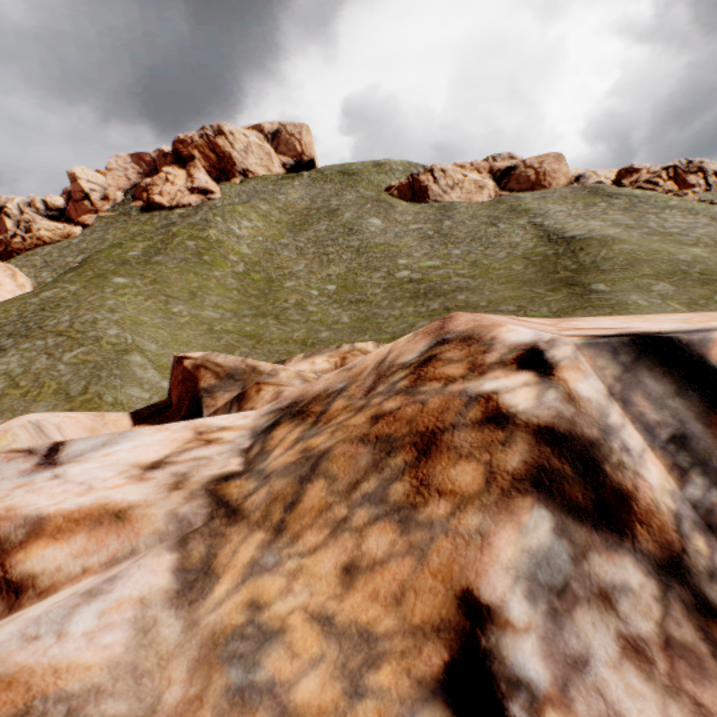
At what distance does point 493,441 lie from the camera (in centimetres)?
282

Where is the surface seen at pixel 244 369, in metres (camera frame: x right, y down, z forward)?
(-3.86, 0.35, 14.54)

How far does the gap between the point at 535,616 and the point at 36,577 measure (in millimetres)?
3415

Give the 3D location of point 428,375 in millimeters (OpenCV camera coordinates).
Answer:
(621, 139, 3775)

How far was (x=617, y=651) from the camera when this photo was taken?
2049mm

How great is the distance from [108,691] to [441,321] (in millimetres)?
4007

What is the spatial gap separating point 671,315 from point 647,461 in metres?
4.37

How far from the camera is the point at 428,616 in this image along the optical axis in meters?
2.14

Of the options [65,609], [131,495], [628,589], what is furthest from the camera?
[131,495]

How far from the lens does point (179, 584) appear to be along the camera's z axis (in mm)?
2932

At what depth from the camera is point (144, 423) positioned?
15.0 meters

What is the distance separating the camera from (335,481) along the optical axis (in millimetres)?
3167

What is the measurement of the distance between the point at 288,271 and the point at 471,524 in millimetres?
35783

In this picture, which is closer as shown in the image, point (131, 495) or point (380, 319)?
point (131, 495)

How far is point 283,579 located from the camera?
2717 mm

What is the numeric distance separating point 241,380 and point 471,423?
12.1m

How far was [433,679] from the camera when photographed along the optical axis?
6.30ft

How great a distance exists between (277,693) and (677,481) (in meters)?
2.74

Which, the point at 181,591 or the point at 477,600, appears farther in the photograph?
the point at 181,591

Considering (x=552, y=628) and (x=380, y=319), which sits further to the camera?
(x=380, y=319)

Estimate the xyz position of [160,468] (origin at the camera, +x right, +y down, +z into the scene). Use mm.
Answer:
(-1852, 1019, 4072)

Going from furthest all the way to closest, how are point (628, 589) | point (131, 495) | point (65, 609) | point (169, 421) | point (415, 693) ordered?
point (169, 421) → point (131, 495) → point (65, 609) → point (628, 589) → point (415, 693)

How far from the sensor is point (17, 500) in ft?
11.6
